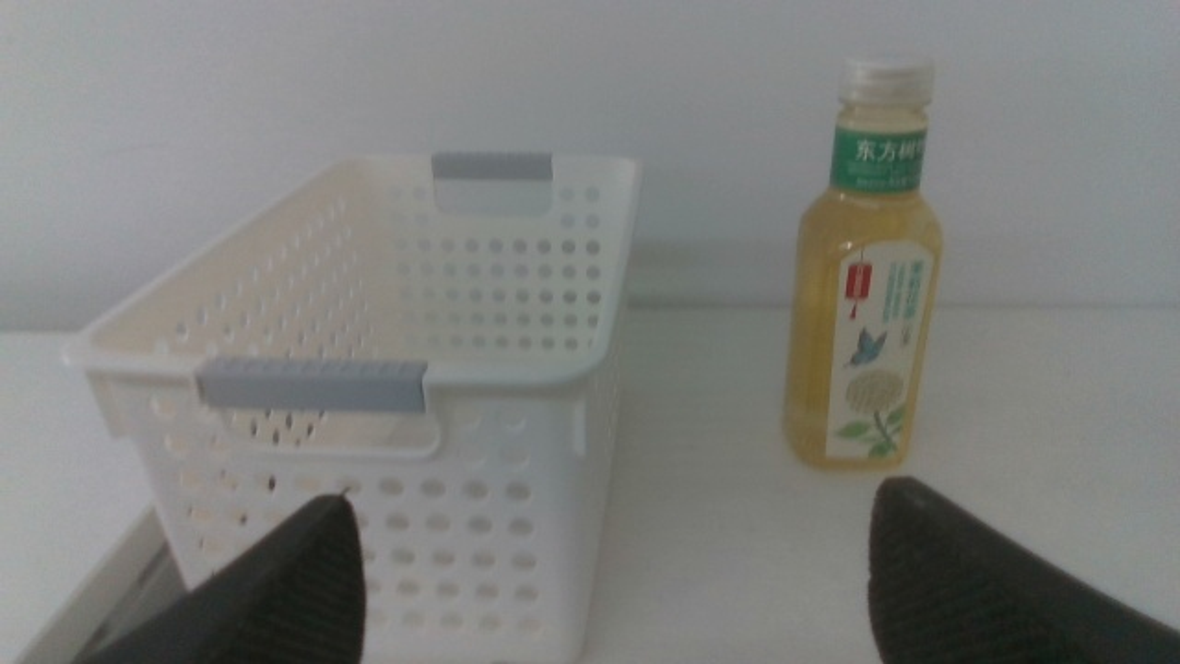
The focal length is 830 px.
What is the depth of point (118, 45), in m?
0.57
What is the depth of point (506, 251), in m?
0.52
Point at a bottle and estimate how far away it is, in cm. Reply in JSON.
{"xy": [871, 231], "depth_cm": 37.0}
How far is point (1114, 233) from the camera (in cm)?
60.0
